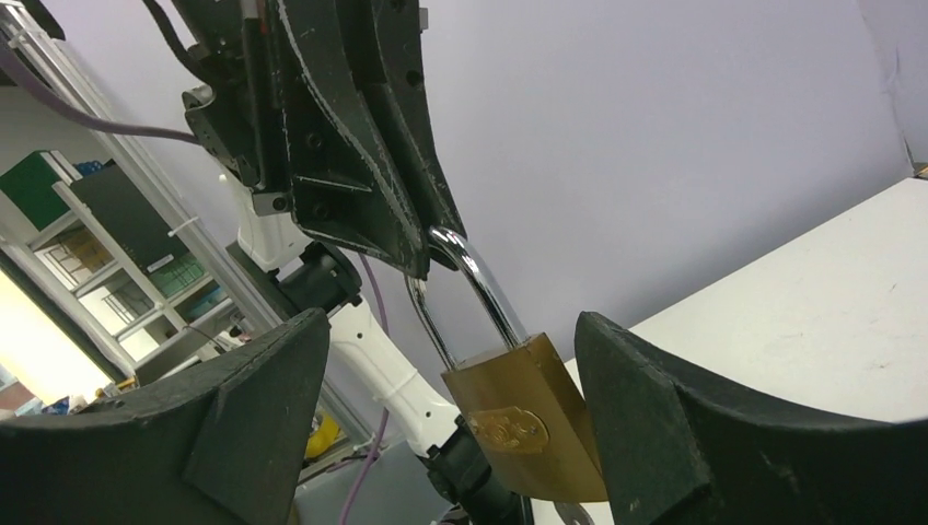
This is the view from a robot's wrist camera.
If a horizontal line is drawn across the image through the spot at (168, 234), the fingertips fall below it.
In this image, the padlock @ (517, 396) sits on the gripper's right.
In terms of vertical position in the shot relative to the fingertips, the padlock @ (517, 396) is further down.
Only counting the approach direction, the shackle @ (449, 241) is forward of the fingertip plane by 0.026 m.
